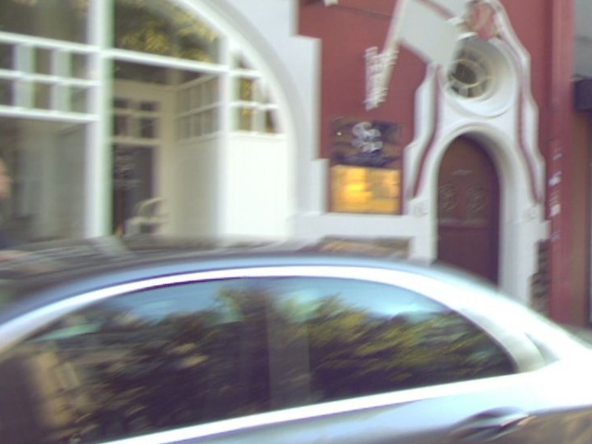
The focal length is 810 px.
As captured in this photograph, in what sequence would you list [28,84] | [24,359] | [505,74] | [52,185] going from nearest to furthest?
1. [24,359]
2. [28,84]
3. [52,185]
4. [505,74]

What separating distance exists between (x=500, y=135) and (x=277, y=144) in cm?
278

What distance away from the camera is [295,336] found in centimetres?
377

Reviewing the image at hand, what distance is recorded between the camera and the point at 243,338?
377 centimetres

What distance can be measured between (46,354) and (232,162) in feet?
13.8

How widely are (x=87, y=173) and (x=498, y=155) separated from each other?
4.36 meters

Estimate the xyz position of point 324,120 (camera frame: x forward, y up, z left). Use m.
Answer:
(7.95, 0.94, -0.28)

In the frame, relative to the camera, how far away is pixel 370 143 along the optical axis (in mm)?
8145

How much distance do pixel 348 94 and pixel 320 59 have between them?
416mm

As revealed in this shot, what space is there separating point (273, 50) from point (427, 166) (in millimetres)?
1954

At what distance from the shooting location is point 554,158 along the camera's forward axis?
9179 millimetres

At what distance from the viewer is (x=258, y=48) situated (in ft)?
25.2

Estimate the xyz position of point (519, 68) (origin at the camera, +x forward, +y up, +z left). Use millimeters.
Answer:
(9071, 1718, -2542)

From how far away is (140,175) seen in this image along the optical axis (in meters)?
8.93

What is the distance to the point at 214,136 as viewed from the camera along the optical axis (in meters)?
7.75

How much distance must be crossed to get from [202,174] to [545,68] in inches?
165

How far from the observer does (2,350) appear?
3317 millimetres

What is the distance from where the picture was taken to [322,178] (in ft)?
26.1

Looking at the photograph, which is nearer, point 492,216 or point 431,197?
point 431,197

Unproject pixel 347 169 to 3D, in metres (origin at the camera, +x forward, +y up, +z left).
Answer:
(7.97, 0.50, -0.51)

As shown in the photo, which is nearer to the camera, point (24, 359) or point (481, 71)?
point (24, 359)

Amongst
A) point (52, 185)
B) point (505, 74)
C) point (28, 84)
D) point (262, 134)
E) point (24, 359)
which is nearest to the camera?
point (24, 359)

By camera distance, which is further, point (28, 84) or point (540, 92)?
point (540, 92)
